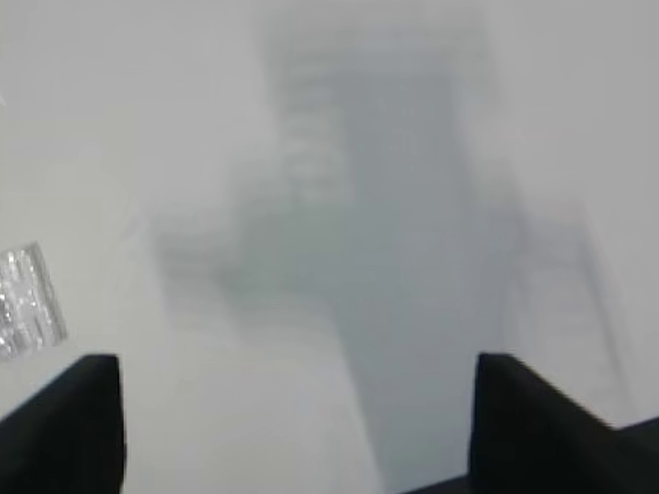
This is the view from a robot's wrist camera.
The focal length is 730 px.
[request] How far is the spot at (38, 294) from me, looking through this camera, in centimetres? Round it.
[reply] Depth: 27 centimetres.
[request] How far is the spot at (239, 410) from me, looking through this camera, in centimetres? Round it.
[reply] It's roughly 28 centimetres from the lens.
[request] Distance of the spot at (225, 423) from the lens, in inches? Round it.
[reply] Estimated at 11 inches.
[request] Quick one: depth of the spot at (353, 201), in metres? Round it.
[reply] It's roughly 0.28 metres from the lens.
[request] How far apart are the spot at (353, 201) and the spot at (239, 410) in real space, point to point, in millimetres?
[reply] Roughly 92 millimetres in a straight line.
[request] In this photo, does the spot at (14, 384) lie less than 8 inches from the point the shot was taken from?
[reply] Nope.
